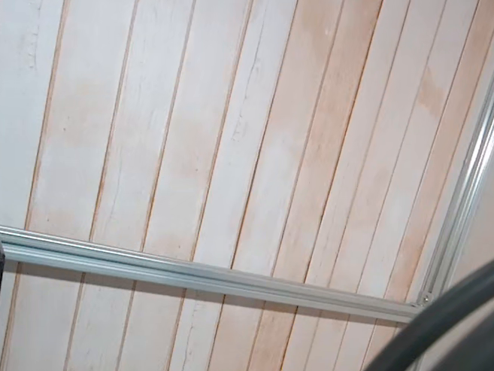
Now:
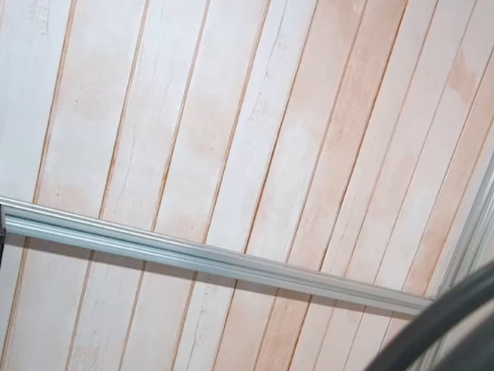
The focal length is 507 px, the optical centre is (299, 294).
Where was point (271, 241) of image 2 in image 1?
[256, 256]
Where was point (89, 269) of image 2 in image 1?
[81, 290]
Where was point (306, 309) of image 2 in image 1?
[292, 321]
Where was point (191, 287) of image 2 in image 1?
[180, 304]
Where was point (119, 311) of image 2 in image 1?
[112, 331]
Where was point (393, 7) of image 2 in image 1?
[363, 30]
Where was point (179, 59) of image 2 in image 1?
[162, 86]
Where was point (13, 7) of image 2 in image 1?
[1, 43]
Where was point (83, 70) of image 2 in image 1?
[70, 100]
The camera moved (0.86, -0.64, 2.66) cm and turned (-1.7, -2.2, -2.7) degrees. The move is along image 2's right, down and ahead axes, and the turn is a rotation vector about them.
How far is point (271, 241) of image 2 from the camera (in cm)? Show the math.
In image 1: (256, 256)
Lens distortion: small
Corrected for the turn = (256, 256) rotated by (1.7, 2.2, 2.7) degrees = (278, 239)
Shift in x = 278 - 271 = 7 px, too small to triangulate
Depth: about 77.1 cm
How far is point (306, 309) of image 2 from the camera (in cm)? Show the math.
In image 1: (292, 321)
Lens distortion: small
Corrected for the turn = (292, 321) rotated by (1.7, 2.2, 2.7) degrees = (311, 306)
Shift in x = 311 - 306 = 5 px, too small to triangulate
Depth: about 84.7 cm
